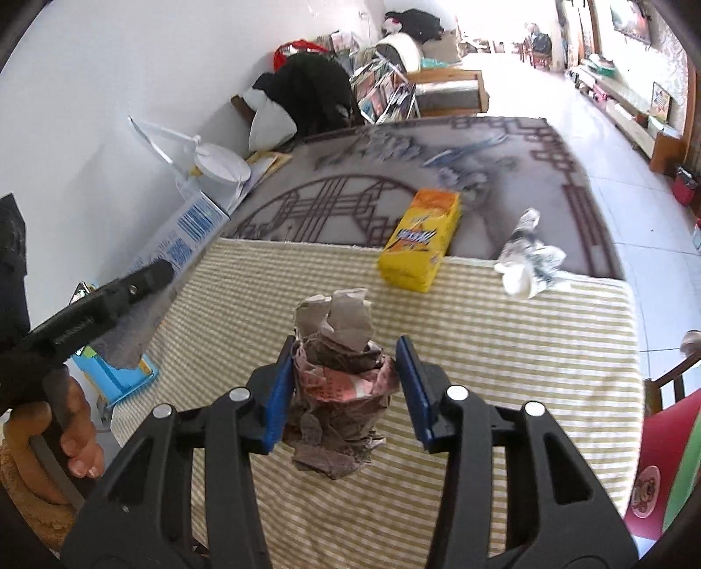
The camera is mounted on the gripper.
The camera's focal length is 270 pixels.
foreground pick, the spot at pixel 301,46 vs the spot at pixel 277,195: The spot at pixel 277,195.
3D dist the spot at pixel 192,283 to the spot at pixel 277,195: 252 mm.
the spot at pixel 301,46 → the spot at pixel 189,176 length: 820 mm.
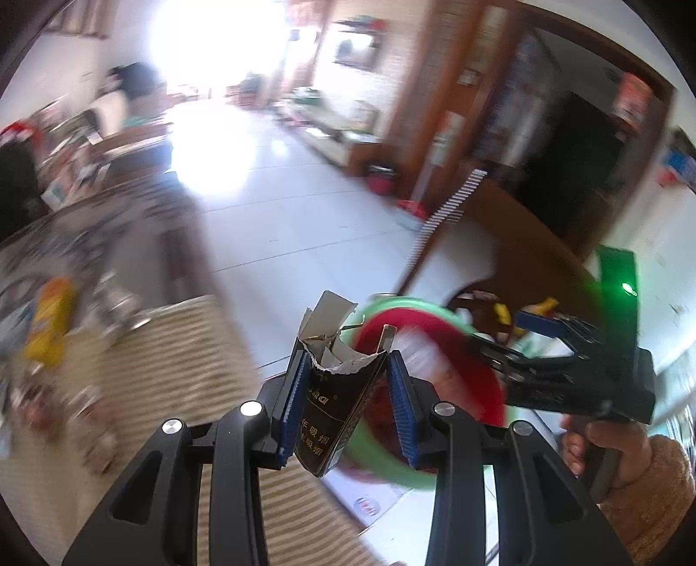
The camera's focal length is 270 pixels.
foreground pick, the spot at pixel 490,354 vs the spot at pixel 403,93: The spot at pixel 490,354.
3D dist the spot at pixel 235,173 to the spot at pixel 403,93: 1614 mm.
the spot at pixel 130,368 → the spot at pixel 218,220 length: 1549 mm.
